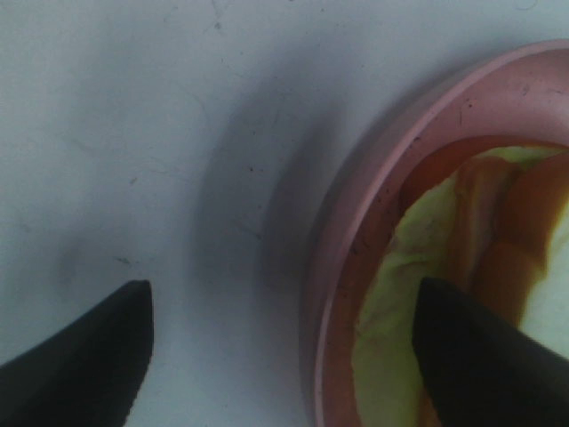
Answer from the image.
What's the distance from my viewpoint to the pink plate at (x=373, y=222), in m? 0.159 m
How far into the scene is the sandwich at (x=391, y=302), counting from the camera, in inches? 6.3 in
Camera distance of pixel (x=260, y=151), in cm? 15.2 cm
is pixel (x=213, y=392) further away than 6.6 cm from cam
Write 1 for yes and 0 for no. 1
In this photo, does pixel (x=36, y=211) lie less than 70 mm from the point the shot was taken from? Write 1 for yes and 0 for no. 0
